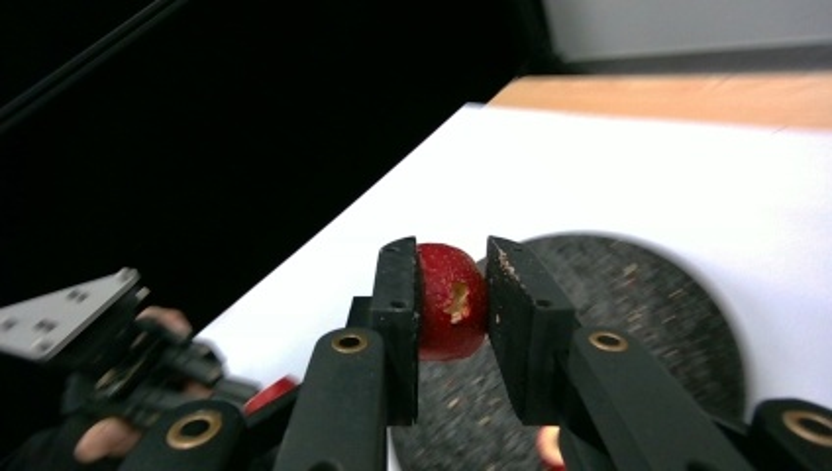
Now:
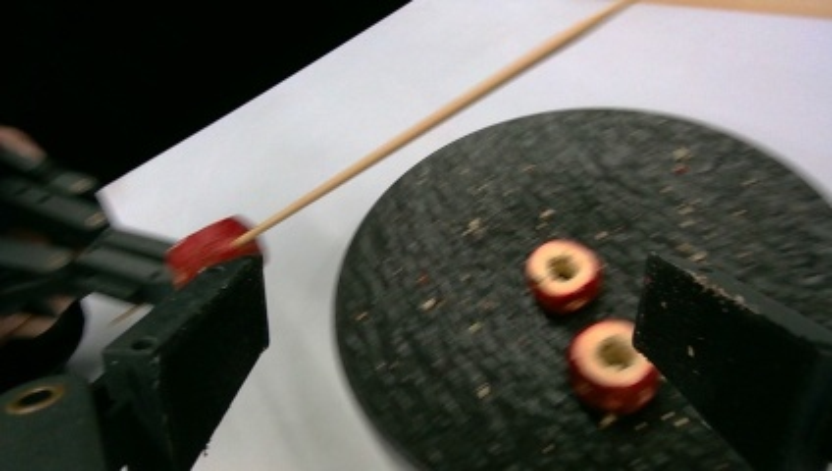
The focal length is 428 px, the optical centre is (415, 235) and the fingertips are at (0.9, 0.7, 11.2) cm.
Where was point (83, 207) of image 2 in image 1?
[207, 365]
